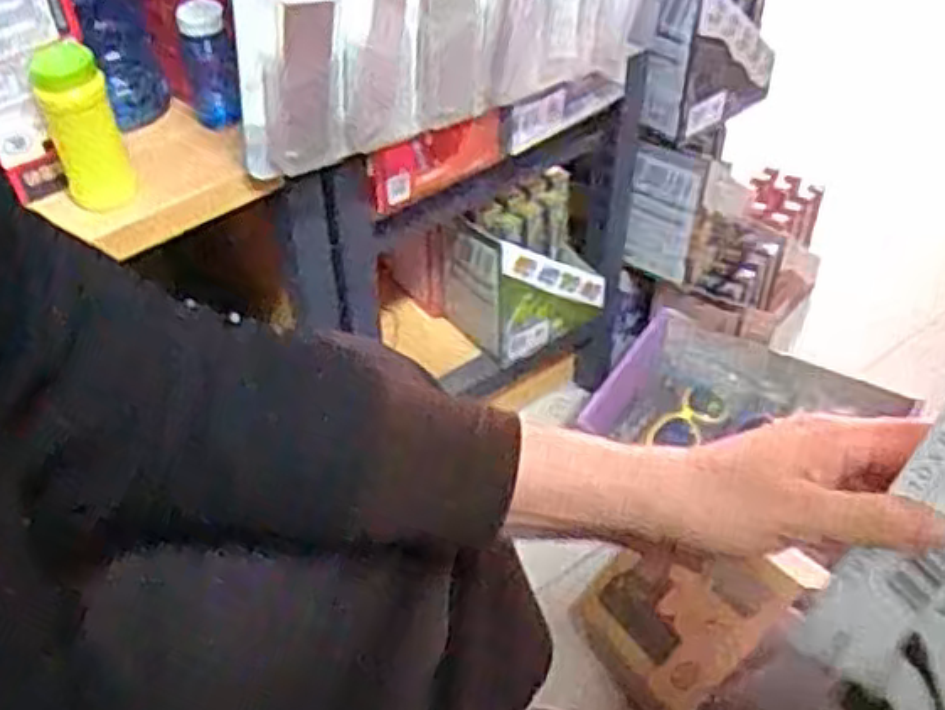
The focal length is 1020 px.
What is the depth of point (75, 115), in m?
0.64
